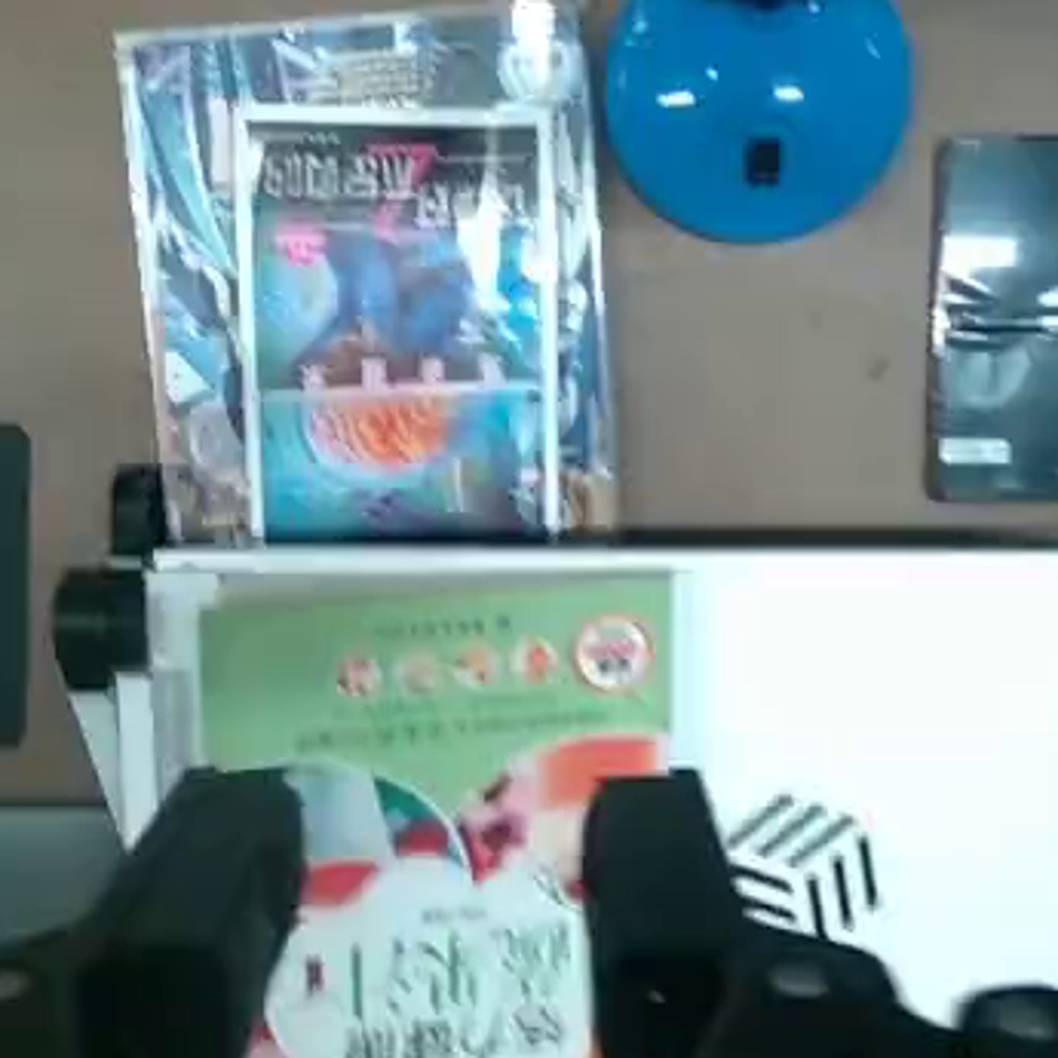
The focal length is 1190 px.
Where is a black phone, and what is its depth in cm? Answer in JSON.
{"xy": [1016, 237], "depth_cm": 53.9}
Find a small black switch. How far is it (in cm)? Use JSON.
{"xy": [765, 148], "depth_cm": 51.0}
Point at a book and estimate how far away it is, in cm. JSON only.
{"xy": [443, 728], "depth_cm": 44.3}
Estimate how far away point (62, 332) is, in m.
0.561
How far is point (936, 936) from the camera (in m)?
0.463
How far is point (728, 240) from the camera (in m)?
0.547
